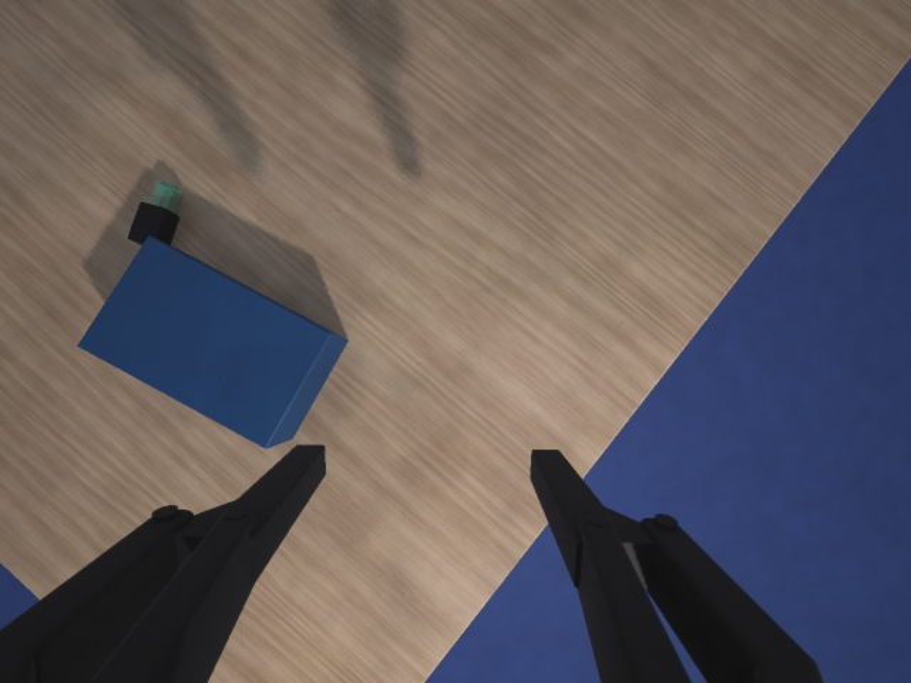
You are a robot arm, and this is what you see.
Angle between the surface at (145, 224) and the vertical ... 90°
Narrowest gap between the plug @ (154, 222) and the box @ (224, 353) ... 13 mm
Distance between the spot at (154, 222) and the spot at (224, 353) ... 95 mm
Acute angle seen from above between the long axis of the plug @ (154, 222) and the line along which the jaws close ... 77°
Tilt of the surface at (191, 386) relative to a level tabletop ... 0°
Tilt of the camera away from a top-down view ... 6°
